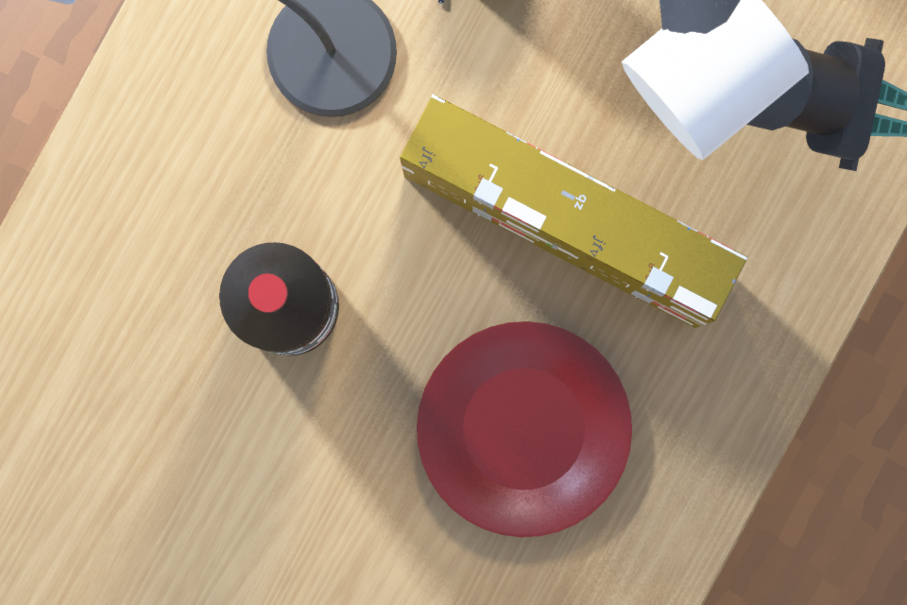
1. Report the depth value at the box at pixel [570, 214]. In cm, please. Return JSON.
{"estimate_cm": 247}
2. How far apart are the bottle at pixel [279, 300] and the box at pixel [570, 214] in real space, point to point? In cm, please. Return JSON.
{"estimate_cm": 26}
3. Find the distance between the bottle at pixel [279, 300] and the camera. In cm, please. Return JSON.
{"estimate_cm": 236}
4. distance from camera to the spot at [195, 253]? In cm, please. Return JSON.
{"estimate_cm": 268}
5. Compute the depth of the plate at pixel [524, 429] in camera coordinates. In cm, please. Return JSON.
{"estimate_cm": 267}
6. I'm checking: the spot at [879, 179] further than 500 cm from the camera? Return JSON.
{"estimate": false}
